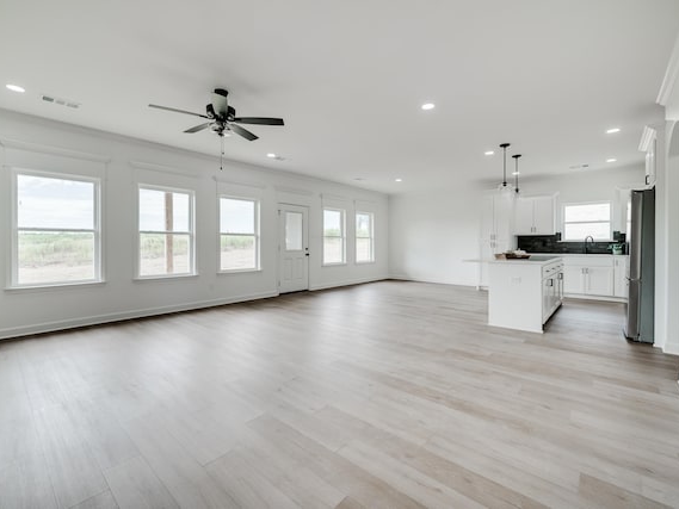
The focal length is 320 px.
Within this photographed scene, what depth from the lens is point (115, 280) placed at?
15.6 ft

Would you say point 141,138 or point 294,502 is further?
point 141,138

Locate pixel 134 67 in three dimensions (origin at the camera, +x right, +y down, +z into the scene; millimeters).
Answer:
(-1929, -1756, 2935)

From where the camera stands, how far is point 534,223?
777cm

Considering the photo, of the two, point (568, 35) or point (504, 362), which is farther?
point (504, 362)

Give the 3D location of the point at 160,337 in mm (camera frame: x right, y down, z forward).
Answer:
(-2271, 1059, 3969)

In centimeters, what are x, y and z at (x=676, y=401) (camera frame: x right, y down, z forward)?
(251, 110, 246)

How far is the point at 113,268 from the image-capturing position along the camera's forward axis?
4744 millimetres

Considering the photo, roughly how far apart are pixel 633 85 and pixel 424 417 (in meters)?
3.90

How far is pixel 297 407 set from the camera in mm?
2314

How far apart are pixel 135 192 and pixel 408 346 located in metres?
4.69

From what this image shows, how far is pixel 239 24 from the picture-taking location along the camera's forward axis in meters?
2.38

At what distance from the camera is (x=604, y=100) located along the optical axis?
12.1 feet

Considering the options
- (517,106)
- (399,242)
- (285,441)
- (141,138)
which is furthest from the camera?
(399,242)

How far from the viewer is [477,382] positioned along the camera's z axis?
9.03 ft

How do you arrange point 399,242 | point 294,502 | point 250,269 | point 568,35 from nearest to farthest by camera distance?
point 294,502, point 568,35, point 250,269, point 399,242

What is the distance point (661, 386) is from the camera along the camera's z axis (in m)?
2.70

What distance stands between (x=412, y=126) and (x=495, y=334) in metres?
2.99

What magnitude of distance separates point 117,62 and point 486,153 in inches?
215

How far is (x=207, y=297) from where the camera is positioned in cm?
592

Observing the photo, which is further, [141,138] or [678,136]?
[141,138]

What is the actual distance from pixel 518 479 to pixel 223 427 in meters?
1.70

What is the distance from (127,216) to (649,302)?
714cm
